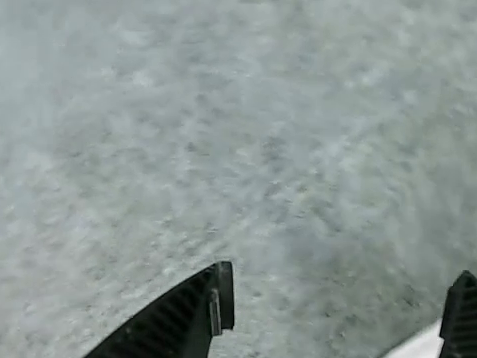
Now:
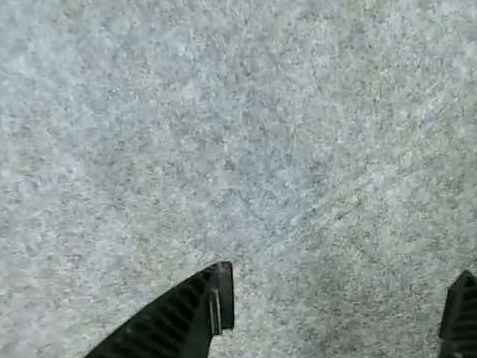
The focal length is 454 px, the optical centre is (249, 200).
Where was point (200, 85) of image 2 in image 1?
[151, 72]
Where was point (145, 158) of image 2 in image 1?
[107, 147]
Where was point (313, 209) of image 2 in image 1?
[274, 184]
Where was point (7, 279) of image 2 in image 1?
out of view
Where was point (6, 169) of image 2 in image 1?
out of view
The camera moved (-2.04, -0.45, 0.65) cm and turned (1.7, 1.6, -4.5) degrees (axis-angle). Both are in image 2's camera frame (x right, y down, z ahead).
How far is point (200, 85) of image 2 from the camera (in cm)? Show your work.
In image 1: (151, 72)
Lens distortion: small
Without the rotation = (151, 72) rotated by (-1.7, -1.6, 4.5) degrees = (148, 78)
Parallax in x = 148 − 200 = -52 px
Pixels from centre = 148 − 249 = -101 px
Depth = (focal length × move right − pixels from centre × move ahead) ÷ parallax = (454 × (-2.04) − (-101) × 0.65) ÷ (-52) = (-926.16 − (-65.65)) ÷ (-52) = -860.51 ÷ (-52) = 16.5 cm
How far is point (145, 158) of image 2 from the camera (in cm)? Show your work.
In image 1: (107, 147)
Lens distortion: small
Without the rotation = (107, 147) rotated by (-1.7, -1.6, 4.5) degrees = (98, 149)
Parallax in x = 98 − 145 = -47 px
Pixels from centre = 98 − 249 = -151 px
Depth = (focal length × move right − pixels from centre × move ahead) ÷ parallax = (454 × (-2.04) − (-151) × 0.65) ÷ (-47) = (-926.16 − (-98.15)) ÷ (-47) = -828.01 ÷ (-47) = 17.6 cm
